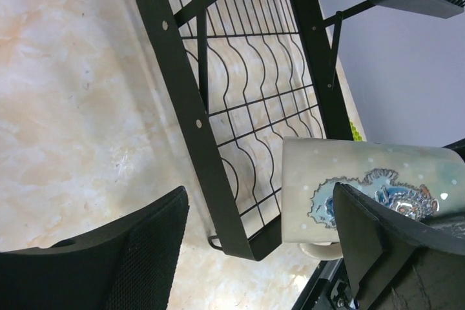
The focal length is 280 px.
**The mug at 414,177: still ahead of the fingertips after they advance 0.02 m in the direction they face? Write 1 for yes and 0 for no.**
1

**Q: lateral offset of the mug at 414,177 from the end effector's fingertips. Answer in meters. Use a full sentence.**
With respect to the gripper tips, the lateral displacement of the mug at 414,177 is 0.108 m right.

